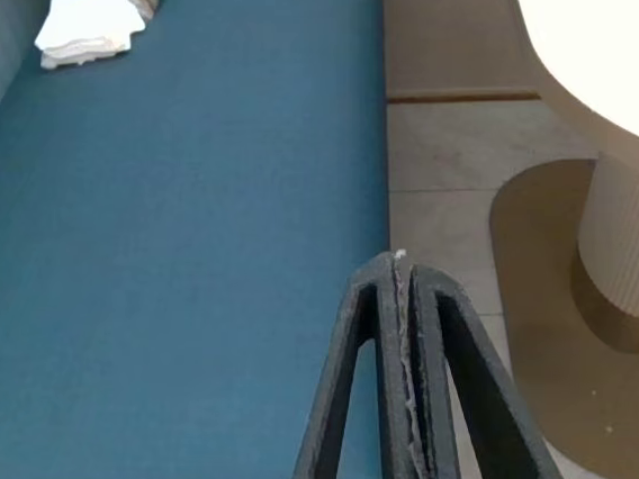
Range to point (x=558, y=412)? 1110mm or so.
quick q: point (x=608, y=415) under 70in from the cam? Yes
